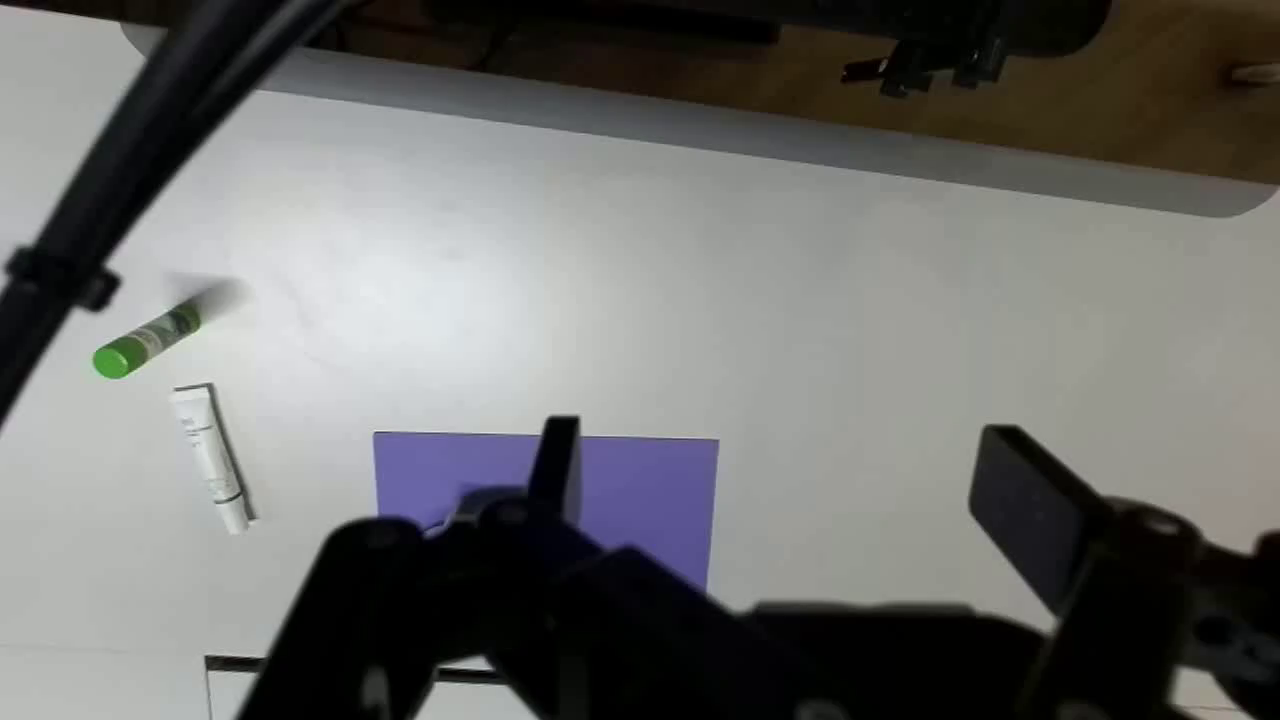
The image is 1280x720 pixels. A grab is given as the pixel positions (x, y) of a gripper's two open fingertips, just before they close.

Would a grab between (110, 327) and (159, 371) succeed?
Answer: Yes

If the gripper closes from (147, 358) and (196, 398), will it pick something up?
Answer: No

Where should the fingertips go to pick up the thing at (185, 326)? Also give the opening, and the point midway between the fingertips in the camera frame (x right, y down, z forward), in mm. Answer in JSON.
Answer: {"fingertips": [[115, 321], [159, 371]], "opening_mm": 46, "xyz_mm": [-385, -13, 560]}

